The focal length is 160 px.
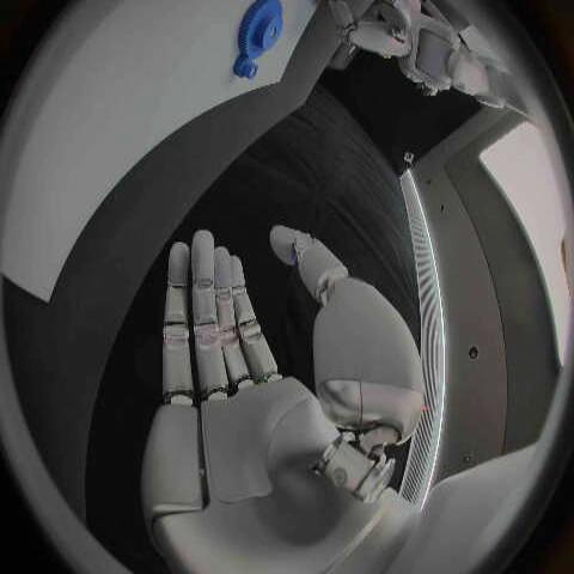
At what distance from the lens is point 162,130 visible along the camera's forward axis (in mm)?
92

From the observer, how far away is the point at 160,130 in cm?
9.1
